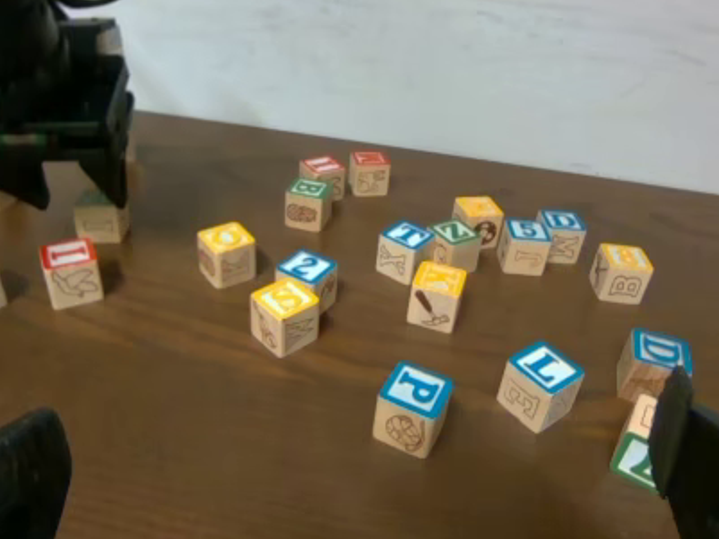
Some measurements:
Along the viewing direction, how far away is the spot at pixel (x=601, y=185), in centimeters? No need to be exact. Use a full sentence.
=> The camera sees the spot at pixel (x=601, y=185) at a depth of 58 centimeters.
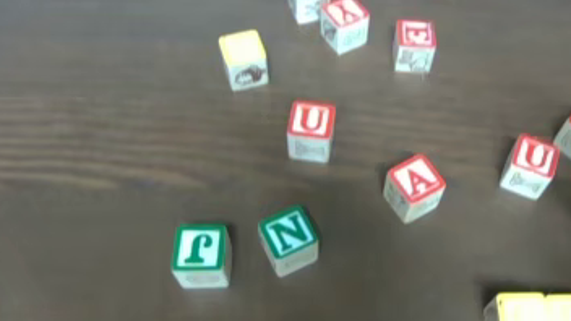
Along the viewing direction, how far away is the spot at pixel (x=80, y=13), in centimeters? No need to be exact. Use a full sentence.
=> The camera sees the spot at pixel (x=80, y=13) at a depth of 48 centimeters.
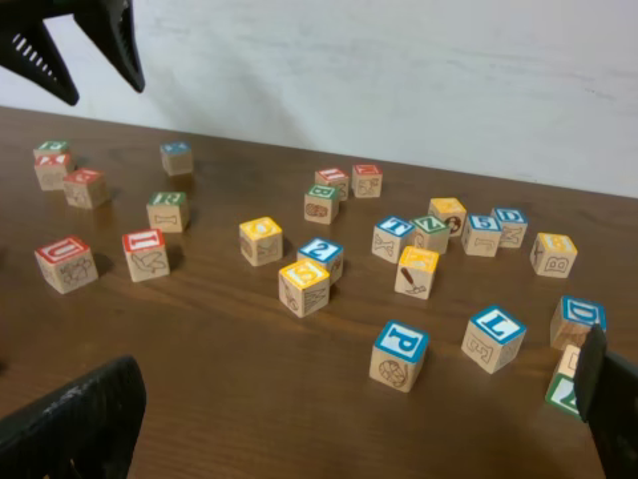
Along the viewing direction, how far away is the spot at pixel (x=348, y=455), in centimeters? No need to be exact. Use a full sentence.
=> The camera sees the spot at pixel (x=348, y=455) at a depth of 25 centimeters.
